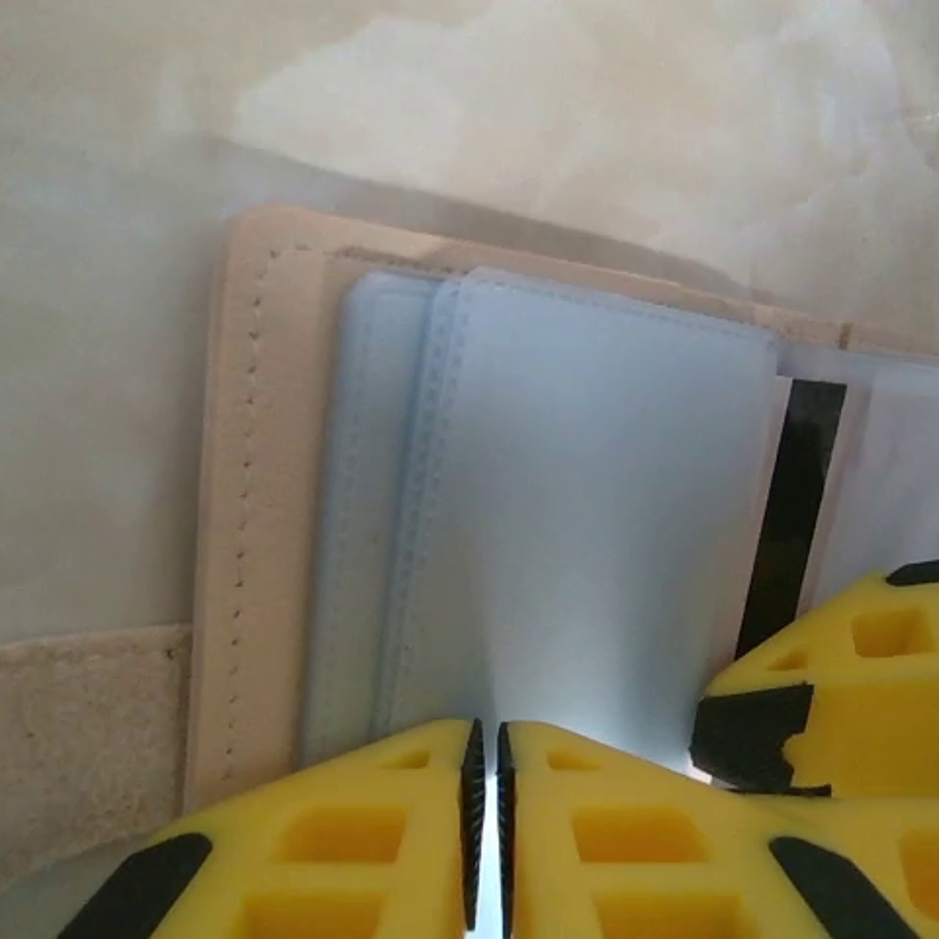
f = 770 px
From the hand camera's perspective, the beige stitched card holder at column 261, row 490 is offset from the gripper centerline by 37mm up.
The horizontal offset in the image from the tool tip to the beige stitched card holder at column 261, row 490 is 23mm left.
